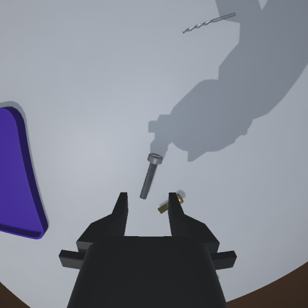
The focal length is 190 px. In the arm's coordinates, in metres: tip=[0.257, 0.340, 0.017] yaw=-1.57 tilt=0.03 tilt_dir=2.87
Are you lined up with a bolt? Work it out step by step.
Bolt: at (154, 162)
Going straight down, the gripper lands at: (148, 175)
Offset right in the picture ≈ 0.006 m
Offset up in the picture ≈ 0.016 m
Picture right, in the arm's axes = (cos(yaw), sin(yaw)) = (cos(-1.57), sin(-1.57)) = (0.001, -1.000)
Picture up, in the arm's axes = (-sin(yaw), cos(yaw)) = (1.000, 0.001)
Move = offset right × picture right + offset up × picture up = 0.006 × (0.001, -1.000) + 0.016 × (1.000, 0.001) = (0.016, -0.006) m
Goal = tip + move = (0.257, 0.340) + (0.016, -0.006) = (0.273, 0.334) m
Length of the move = √(0.016² + (-0.006)²) = 0.017 m
Lined up (within 0.02 m)? 0.017 < 0.02, so yes
